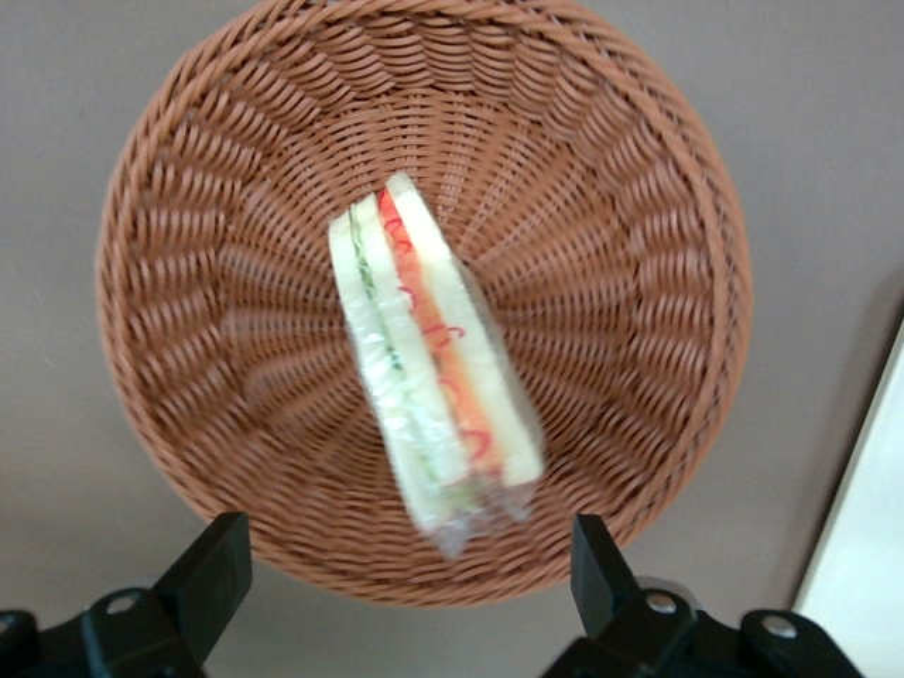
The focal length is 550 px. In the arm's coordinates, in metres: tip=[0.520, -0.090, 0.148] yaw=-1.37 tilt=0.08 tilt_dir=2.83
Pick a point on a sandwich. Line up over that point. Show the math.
Sandwich: at (431, 373)
Where the gripper would land: (422, 484)
Gap right in the picture: about 0.002 m
Gap up in the picture: about 0.031 m
Picture right, in the arm's axes = (cos(yaw), sin(yaw)) = (cos(-1.37), sin(-1.37)) = (0.199, -0.980)
Picture up, in the arm's axes = (-sin(yaw), cos(yaw)) = (0.980, 0.199)
Move = gap right * picture right + gap up * picture up = 0.002 * (0.199, -0.980) + 0.031 * (0.980, 0.199) = (0.031, 0.004) m
Target = tip + move = (0.520, -0.090) + (0.031, 0.004) = (0.551, -0.086) m
Length of the move = sqrt(0.031^2 + 0.004^2) = 0.031 m
Lined up already (within 0.02 m)? 0.031 >= 0.02, so no
